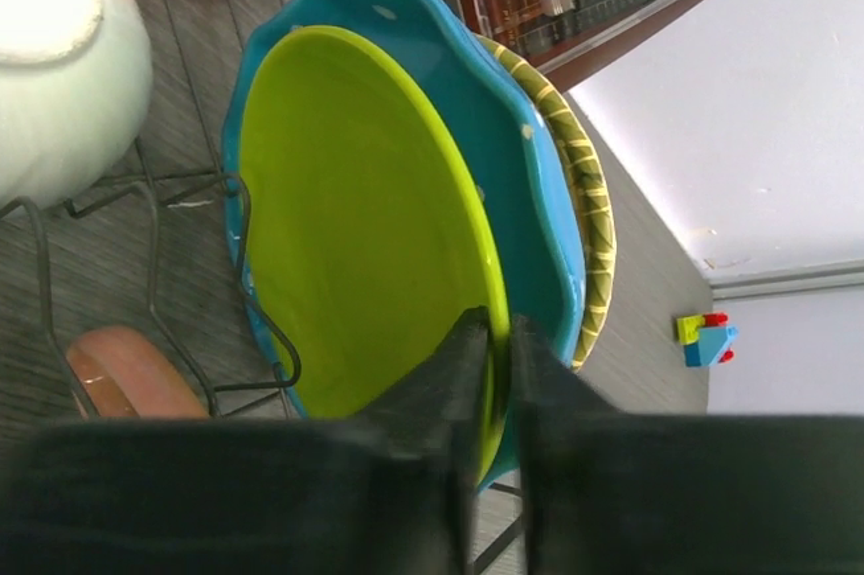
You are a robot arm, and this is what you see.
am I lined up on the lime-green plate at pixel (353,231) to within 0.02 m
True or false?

false

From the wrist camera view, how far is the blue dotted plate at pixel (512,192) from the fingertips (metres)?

0.037

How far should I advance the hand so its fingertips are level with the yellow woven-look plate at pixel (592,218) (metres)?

0.064

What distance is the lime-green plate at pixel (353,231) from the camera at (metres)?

0.185

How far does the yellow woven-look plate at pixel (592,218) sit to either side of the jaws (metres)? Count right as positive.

0.034

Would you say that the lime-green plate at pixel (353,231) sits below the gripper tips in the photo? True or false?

false

